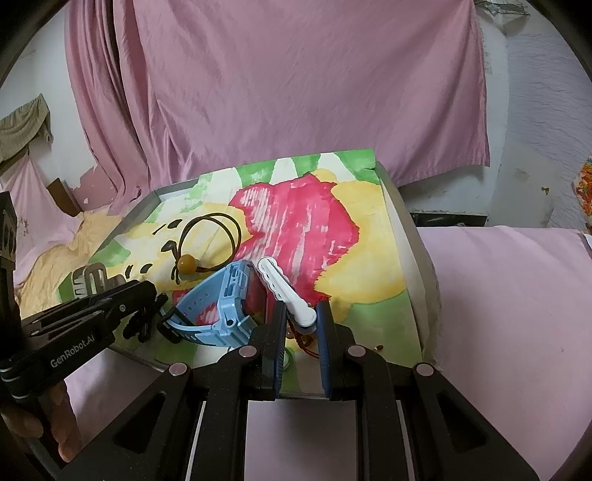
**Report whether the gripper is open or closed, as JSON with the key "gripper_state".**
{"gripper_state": "open"}

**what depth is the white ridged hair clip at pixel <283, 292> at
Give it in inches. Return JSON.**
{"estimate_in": 5.3}

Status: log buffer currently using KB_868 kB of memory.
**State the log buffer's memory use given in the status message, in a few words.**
KB_868 kB

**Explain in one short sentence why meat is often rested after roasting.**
Resting helps the meat hold on to its juices when it is sliced.

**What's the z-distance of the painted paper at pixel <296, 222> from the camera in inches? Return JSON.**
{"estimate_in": 9.0}

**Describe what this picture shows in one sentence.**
A black gripper reaches toward a brightly painted box holding small accessories, with pink cloth beneath and behind it.

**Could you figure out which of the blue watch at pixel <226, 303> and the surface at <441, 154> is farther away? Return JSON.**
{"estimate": "surface at <441, 154>"}

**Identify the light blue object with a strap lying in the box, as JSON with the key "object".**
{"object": "watch"}

